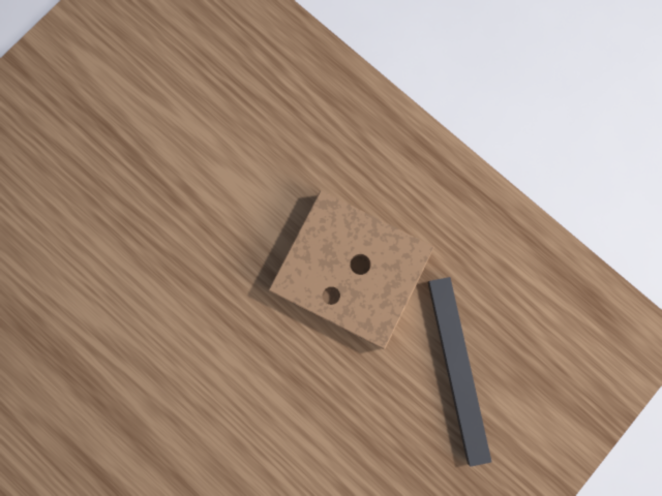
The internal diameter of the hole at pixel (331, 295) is 9 millimetres.
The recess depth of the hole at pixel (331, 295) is 5 millimetres.
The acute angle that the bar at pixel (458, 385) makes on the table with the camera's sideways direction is 79 deg.
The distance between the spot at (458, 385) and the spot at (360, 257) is 83 millimetres.
